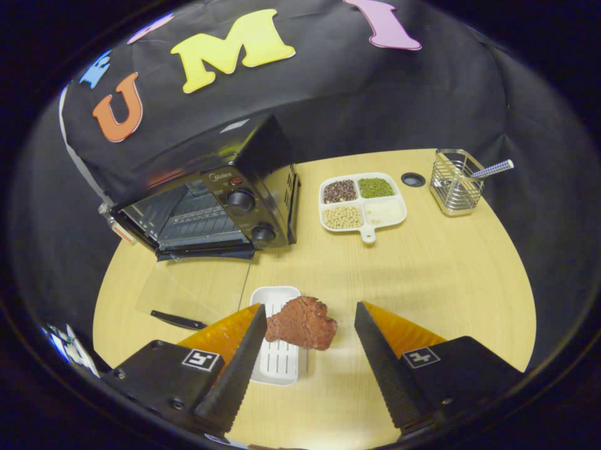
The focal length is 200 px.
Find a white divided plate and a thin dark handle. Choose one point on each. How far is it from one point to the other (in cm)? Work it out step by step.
White divided plate: at (363, 203), depth ≈ 35.8 cm
Thin dark handle: at (178, 320), depth ≈ 24.1 cm
Offset across the image ≈ 38.7 cm
Depth offset = 35.8 − 24.1 = 11.7 cm
Distance = √(offset across the image² + depth offset²) = √(38.7² + 11.7²) = 40.4 cm
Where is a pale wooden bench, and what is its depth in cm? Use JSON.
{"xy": [443, 275], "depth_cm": 25.3}
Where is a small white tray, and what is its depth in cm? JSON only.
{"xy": [278, 359], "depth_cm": 20.2}
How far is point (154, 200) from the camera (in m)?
0.361
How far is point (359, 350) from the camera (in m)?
0.211
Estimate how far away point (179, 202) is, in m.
0.449
